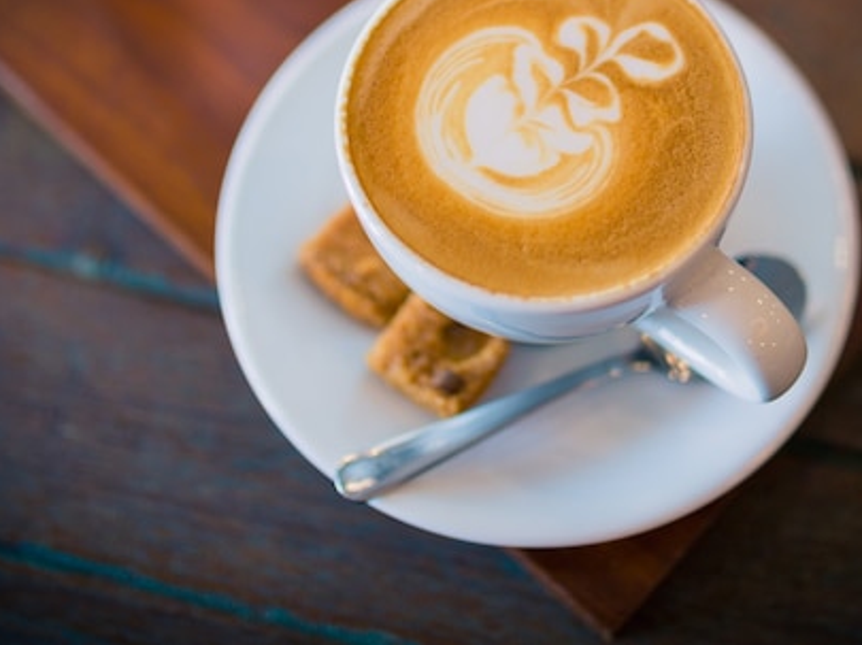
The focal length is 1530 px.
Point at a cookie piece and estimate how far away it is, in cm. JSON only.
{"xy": [435, 358], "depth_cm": 36.3}
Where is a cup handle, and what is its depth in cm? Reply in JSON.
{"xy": [728, 328], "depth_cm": 32.5}
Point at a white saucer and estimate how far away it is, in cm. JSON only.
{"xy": [567, 439], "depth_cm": 36.0}
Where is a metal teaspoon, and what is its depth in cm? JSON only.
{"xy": [526, 401], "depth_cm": 35.9}
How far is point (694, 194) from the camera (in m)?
0.334
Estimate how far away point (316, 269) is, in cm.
36.9
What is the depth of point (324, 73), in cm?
39.1
